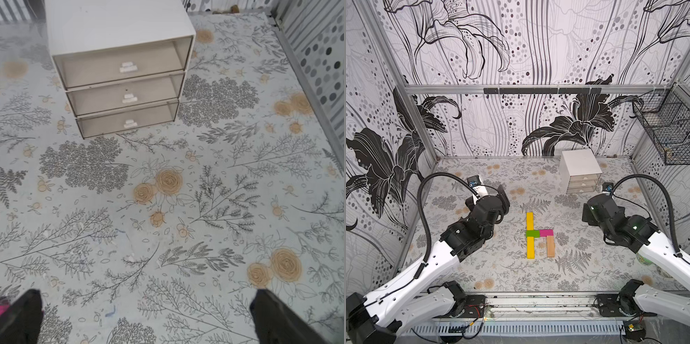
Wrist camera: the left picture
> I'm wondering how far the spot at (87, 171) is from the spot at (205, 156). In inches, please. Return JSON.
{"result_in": 7.1}
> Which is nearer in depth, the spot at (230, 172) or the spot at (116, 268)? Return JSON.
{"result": "spot at (116, 268)"}
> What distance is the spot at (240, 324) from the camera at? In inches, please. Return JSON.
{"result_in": 11.4}
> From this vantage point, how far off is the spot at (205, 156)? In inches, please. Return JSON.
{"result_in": 14.7}
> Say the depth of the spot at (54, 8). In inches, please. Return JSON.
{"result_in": 9.9}
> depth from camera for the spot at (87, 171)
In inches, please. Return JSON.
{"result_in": 13.1}
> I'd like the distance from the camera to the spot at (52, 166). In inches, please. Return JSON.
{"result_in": 12.8}
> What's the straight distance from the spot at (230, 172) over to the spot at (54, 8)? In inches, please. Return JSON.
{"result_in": 12.0}
